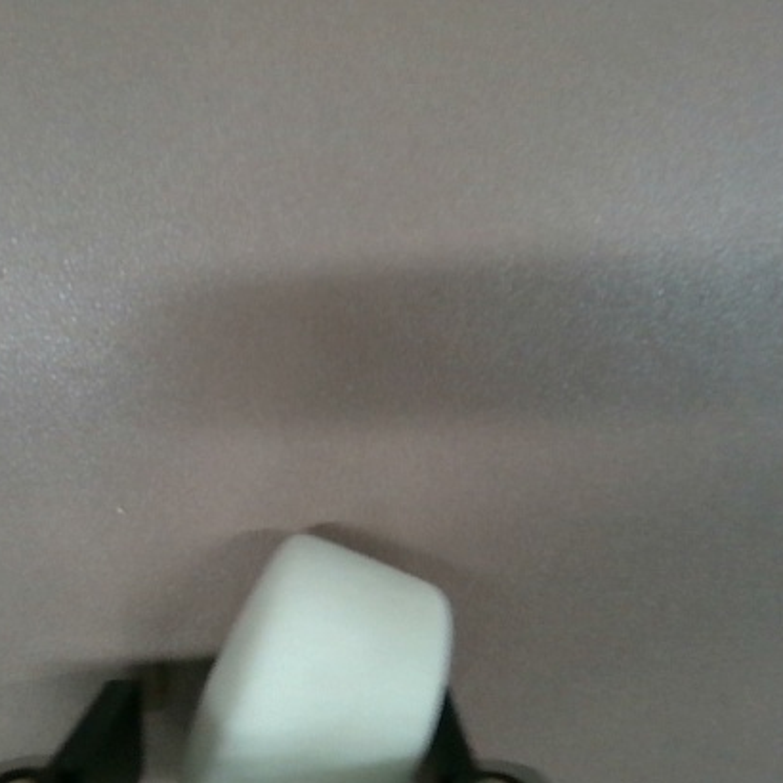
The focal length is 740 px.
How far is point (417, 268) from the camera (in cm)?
13.9
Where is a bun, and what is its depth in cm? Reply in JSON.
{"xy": [316, 709], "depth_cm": 12.1}
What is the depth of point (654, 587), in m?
0.153
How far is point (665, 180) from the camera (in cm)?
13.8
